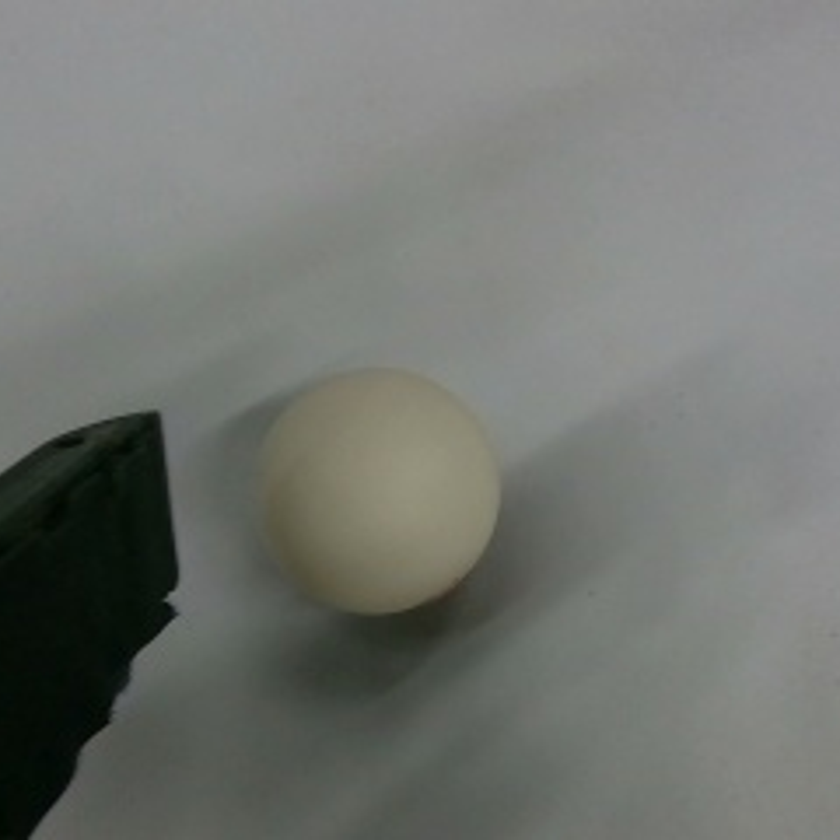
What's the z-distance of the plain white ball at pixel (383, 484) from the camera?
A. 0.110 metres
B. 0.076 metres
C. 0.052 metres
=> A
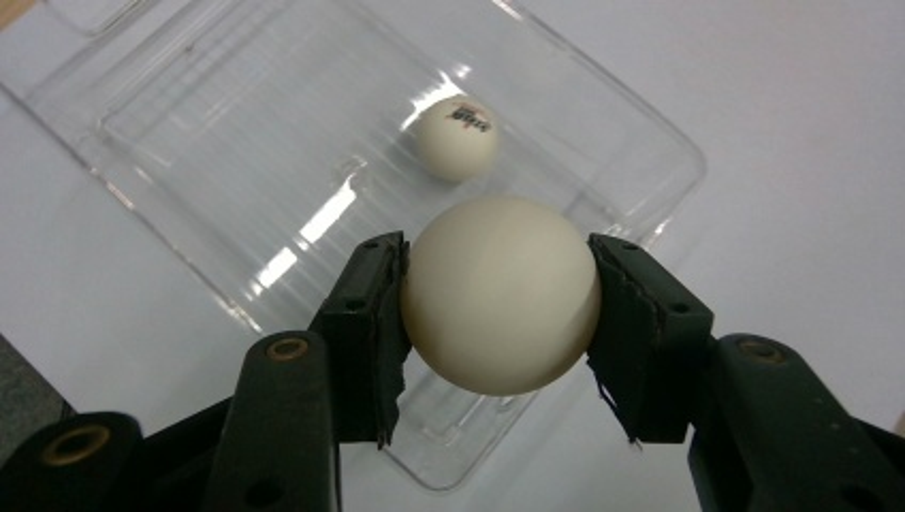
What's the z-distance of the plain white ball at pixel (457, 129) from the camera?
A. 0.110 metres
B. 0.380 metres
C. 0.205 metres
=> C
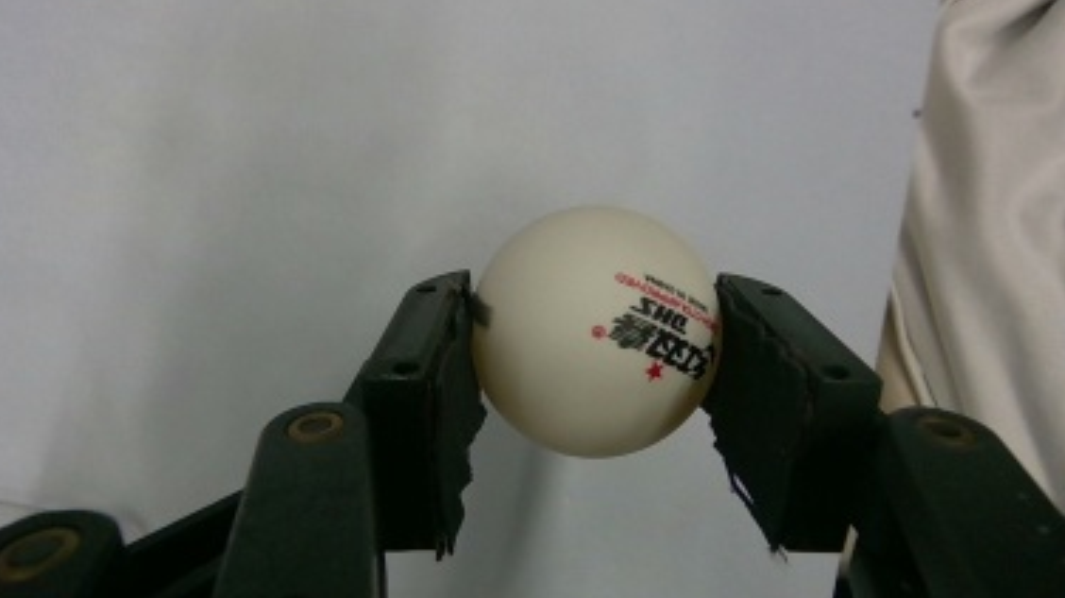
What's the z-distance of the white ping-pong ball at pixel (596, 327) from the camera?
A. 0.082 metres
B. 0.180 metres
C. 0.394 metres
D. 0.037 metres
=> A
